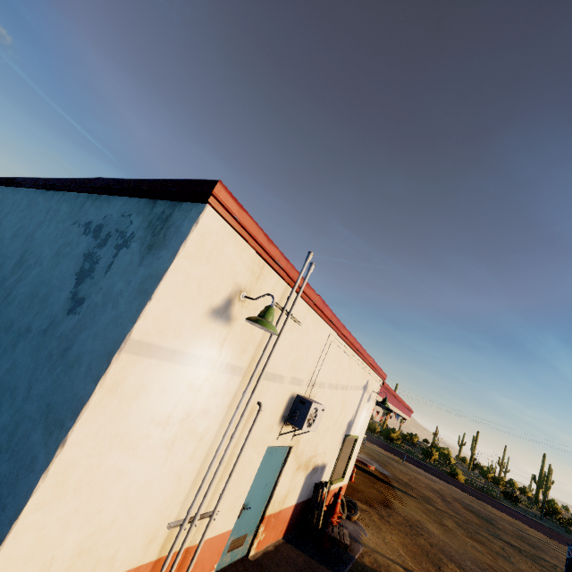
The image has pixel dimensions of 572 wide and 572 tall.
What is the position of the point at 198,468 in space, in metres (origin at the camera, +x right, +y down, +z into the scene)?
(-1.19, 2.50, 3.91)

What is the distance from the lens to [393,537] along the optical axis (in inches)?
390

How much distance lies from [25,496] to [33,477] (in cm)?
13

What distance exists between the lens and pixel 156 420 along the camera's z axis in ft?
10.4

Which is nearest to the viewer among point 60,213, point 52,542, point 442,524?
point 52,542

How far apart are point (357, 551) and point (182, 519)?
22.0 ft

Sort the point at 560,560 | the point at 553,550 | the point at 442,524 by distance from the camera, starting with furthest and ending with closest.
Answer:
the point at 553,550, the point at 560,560, the point at 442,524

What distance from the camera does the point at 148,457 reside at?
126 inches

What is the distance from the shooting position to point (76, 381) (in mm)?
2760

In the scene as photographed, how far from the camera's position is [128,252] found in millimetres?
3406

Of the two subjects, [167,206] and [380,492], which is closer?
[167,206]

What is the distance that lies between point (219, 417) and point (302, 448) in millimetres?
3467

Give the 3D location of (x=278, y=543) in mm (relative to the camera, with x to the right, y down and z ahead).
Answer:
(-174, 5917, 6562)

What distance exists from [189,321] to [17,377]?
6.82 feet

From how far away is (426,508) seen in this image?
15.8 meters

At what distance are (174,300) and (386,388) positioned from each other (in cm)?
1163

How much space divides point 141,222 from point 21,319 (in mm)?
2217

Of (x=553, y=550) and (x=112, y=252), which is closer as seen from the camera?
(x=112, y=252)

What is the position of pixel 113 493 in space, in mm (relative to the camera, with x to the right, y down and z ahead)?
(-1782, 2141, 2947)

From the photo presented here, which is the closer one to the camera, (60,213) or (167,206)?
(167,206)

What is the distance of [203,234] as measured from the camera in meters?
3.14

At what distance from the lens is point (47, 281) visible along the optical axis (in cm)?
406

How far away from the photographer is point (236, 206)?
3.32 m
